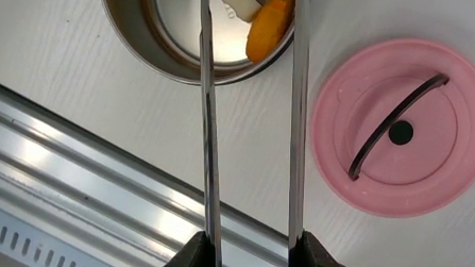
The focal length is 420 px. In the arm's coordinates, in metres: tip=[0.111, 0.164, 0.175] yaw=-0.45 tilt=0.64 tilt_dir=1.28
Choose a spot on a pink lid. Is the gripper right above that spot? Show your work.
Pink lid: pixel (403, 128)
Spot straight below the gripper: (283, 152)
Gap right in the picture ≈ 0.082 m
Gap up in the picture ≈ 0.022 m
Picture right, in the arm's axes = (cos(yaw), sin(yaw)) = (cos(-0.45), sin(-0.45)) = (0.900, -0.435)
Picture up, in the arm's axes = (-sin(yaw), cos(yaw)) = (0.435, 0.900)
Move = gap right × picture right + gap up × picture up = 0.082 × (0.900, -0.435) + 0.022 × (0.435, 0.900) = (0.083, -0.016) m
Goal = tip + move = (0.111, 0.164) + (0.083, -0.016) = (0.194, 0.148) m
Distance to move = √(0.083² + (-0.016)²) = 0.085 m
Lined up (within 0.02 m)? 0.085 ≥ 0.02, so no
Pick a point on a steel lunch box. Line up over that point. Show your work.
Steel lunch box: pixel (121, 5)
Spot straight below the gripper: (283, 152)
Gap right in the picture ≈ -0.096 m
Gap up in the picture ≈ 0.097 m
Picture right, in the arm's axes = (cos(yaw), sin(yaw)) = (cos(-0.45), sin(-0.45)) = (0.900, -0.435)
Picture up, in the arm's axes = (-sin(yaw), cos(yaw)) = (0.435, 0.900)
Move = gap right × picture right + gap up × picture up = -0.096 × (0.900, -0.435) + 0.097 × (0.435, 0.900) = (-0.044, 0.129) m
Goal = tip + move = (0.111, 0.164) + (-0.044, 0.129) = (0.067, 0.293) m
Distance to move = √((-0.044)² + 0.129²) = 0.136 m
Lined up before the move (within 0.02 m)? 0.136 ≥ 0.02, so no
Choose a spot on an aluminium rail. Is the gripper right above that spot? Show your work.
Aluminium rail: pixel (63, 145)
Spot straight below the gripper: (283, 152)
Gap right in the picture ≈ -0.175 m
Gap up in the picture ≈ 0.002 m
Picture right, in the arm's axes = (cos(yaw), sin(yaw)) = (cos(-0.45), sin(-0.45)) = (0.900, -0.435)
Picture up, in the arm's axes = (-sin(yaw), cos(yaw)) = (0.435, 0.900)
Move = gap right × picture right + gap up × picture up = -0.175 × (0.900, -0.435) + 0.002 × (0.435, 0.900) = (-0.157, 0.078) m
Goal = tip + move = (0.111, 0.164) + (-0.157, 0.078) = (-0.046, 0.242) m
Distance to move = √((-0.157)² + 0.078²) = 0.175 m
Lined up (within 0.02 m)? 0.175 ≥ 0.02, so no
